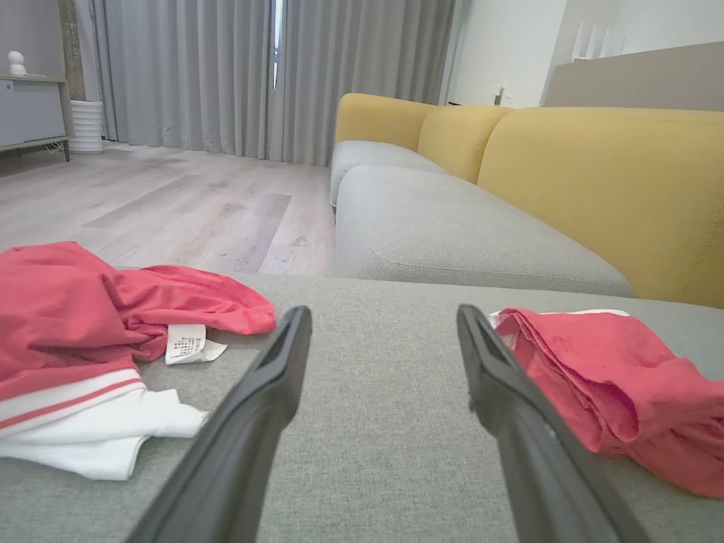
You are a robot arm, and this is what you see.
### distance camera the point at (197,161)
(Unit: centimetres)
300.8

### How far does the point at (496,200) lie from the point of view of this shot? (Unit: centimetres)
116.5

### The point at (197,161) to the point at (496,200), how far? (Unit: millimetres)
2609

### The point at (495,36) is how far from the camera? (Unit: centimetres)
229.1

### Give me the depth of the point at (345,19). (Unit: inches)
123.5

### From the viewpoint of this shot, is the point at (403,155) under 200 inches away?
yes

